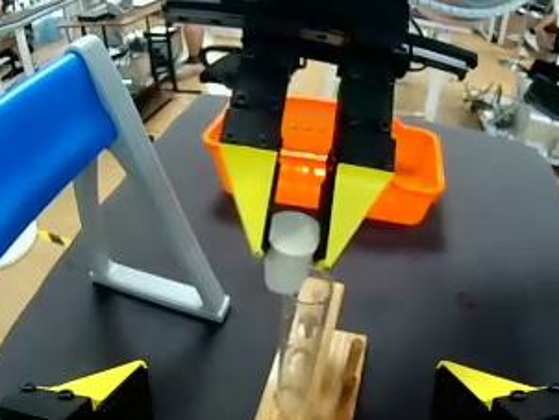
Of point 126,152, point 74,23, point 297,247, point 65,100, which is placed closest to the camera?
point 297,247

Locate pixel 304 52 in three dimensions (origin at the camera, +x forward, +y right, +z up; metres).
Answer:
(0.163, 0.011, 0.069)

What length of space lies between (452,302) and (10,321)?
5.070ft

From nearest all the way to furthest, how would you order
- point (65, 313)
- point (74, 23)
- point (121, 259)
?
1. point (65, 313)
2. point (121, 259)
3. point (74, 23)

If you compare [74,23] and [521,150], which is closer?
[521,150]

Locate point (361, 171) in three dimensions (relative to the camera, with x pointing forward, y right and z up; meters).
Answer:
(0.132, 0.028, 0.013)

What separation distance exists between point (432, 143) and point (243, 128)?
0.440 metres

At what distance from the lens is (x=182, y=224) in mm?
316

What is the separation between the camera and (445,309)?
0.383 metres

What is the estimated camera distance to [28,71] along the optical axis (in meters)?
2.428

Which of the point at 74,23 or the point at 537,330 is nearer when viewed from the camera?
the point at 537,330

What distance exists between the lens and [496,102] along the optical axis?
7.120 ft

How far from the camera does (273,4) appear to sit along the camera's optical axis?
0.140 meters

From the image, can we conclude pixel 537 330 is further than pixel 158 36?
No

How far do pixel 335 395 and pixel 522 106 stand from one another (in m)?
2.189

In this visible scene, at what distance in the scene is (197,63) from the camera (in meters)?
2.860

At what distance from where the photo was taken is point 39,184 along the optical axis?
0.194 meters

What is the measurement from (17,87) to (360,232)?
395 mm

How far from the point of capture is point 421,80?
9.345 ft

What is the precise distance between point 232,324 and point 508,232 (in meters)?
0.378

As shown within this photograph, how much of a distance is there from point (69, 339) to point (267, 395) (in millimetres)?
241

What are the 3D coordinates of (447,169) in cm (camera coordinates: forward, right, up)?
(57.5, 26.2, 6.5)

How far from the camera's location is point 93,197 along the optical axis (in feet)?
1.083
